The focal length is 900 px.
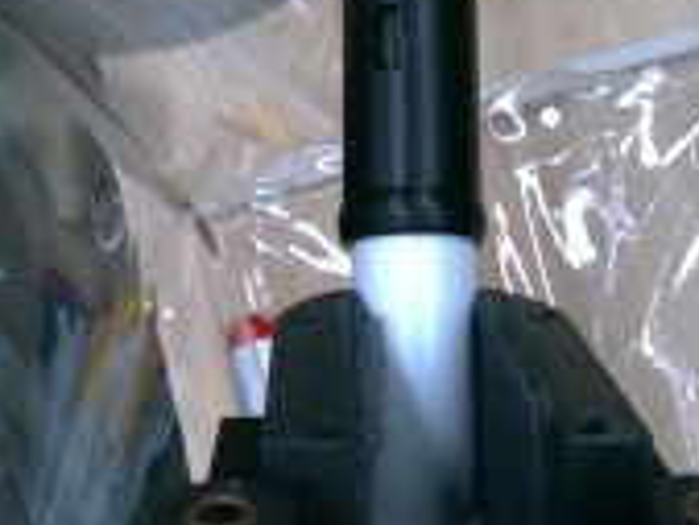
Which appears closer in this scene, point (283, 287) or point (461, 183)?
point (461, 183)

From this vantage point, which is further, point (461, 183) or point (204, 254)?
point (204, 254)

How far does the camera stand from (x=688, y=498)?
71 mm

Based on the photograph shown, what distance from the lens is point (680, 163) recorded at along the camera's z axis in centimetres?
28.7

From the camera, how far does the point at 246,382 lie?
0.897ft

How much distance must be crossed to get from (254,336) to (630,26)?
6.24 inches

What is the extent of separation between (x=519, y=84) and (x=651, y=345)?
0.307ft

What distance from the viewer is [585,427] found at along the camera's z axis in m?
0.075

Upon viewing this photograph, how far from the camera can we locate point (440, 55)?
0.368ft

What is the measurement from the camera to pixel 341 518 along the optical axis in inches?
2.92

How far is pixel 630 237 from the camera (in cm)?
28.3

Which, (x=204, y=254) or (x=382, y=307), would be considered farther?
(x=204, y=254)

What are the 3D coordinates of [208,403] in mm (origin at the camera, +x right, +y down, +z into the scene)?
(-44, 44, 280)

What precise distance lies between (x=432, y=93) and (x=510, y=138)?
0.188 m

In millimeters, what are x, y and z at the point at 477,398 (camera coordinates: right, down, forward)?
(15, 16, 104)

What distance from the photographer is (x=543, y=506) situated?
74 millimetres

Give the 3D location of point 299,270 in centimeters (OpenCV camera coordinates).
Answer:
(-1.6, 0.3, 28.9)

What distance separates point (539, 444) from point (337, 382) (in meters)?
0.019

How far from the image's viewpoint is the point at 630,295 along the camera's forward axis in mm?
279

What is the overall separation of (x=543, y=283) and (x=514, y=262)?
11 millimetres

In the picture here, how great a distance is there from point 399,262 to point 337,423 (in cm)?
3.4
